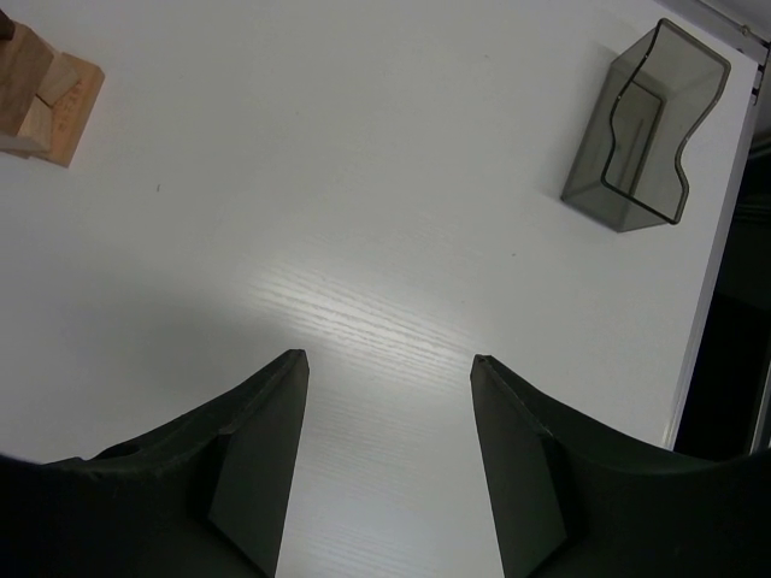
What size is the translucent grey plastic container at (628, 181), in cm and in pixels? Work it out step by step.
Physical size: about 17.5 cm
Edges: (613, 228), (686, 33)
Size in the image = sqrt((686 - 613)^2 + (228 - 33)^2) = 208 px
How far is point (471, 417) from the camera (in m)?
0.40
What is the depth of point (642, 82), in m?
0.46
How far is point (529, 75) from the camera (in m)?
0.43
